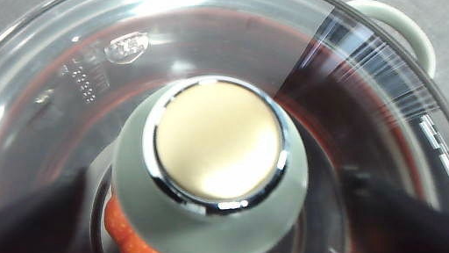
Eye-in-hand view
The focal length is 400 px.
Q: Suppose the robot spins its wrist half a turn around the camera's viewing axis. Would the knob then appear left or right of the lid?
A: left
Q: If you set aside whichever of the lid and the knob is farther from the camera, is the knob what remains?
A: yes
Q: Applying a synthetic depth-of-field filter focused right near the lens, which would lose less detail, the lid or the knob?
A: the knob
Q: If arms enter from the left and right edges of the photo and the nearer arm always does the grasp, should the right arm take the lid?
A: no
